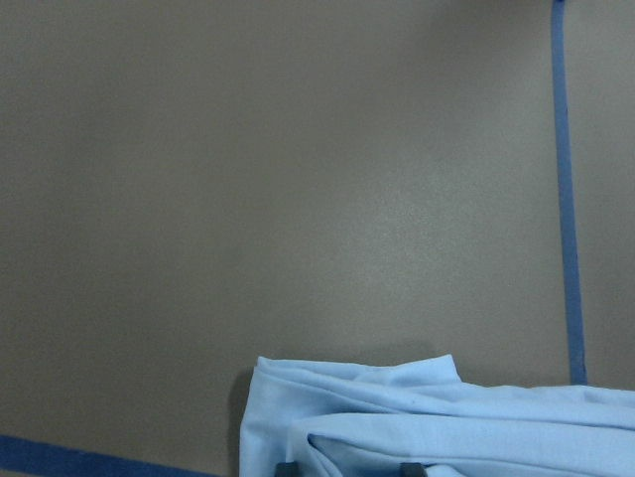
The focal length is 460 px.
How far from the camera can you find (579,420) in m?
0.202

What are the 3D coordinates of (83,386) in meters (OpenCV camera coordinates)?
(-0.086, 0.053, 0.169)

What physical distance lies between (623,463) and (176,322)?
0.647ft

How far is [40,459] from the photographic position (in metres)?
0.157

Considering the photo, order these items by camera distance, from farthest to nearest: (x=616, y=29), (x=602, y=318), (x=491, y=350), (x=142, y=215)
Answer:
(x=616, y=29), (x=602, y=318), (x=491, y=350), (x=142, y=215)

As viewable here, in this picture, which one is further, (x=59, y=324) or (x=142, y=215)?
(x=142, y=215)

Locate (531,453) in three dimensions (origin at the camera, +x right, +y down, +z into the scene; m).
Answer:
(0.087, 0.087, 0.189)

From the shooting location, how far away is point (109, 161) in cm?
20.3

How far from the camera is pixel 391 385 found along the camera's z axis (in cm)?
18.8

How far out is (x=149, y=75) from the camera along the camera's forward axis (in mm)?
224

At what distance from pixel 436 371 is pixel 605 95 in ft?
0.791

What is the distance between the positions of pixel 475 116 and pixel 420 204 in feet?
0.248

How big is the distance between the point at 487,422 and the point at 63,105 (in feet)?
0.750

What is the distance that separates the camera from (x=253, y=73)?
0.791ft

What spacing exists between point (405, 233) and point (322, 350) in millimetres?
73

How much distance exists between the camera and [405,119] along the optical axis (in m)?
0.257

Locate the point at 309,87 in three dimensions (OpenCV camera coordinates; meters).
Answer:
(-0.005, -0.082, 0.247)

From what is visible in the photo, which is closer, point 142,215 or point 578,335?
point 142,215

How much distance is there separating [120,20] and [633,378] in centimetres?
31.7

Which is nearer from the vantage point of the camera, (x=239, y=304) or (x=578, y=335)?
(x=239, y=304)

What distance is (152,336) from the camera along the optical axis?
18.0 centimetres

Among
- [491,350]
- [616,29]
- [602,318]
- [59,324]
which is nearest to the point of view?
[59,324]

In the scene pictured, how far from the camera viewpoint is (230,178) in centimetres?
21.5
